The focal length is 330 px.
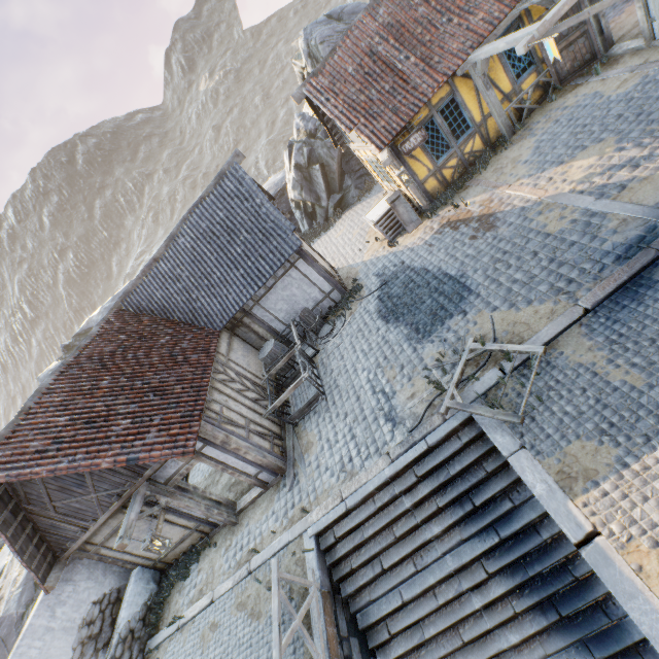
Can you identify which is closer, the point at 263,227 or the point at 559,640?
the point at 559,640

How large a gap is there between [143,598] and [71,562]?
2.27 m

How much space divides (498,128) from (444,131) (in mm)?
1943

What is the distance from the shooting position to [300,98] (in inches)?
450

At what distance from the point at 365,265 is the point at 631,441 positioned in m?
10.2

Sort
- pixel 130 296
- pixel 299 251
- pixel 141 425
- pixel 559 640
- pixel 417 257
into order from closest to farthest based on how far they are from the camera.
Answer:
pixel 559 640, pixel 141 425, pixel 417 257, pixel 299 251, pixel 130 296

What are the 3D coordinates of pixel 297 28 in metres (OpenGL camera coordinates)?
(-6.86, 63.70, -69.69)

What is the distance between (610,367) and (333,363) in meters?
7.08

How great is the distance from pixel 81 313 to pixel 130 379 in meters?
86.5

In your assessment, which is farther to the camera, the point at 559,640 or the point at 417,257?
the point at 417,257

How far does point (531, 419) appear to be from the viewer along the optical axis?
18.1 feet

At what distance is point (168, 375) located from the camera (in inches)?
365

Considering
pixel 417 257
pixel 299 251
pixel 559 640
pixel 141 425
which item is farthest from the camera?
pixel 299 251

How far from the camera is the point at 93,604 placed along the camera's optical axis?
29.9 feet

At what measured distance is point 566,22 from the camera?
7516 mm

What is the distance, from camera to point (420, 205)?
481 inches

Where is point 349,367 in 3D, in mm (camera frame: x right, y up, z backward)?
(611, -1144, -10031)

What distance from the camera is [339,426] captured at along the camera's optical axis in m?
8.78

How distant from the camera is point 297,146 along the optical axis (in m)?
19.5

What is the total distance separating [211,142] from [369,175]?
64339mm

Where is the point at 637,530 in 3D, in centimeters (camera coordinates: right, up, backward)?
(370, -242, -396)

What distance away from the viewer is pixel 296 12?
72688mm

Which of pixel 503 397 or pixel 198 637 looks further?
pixel 198 637
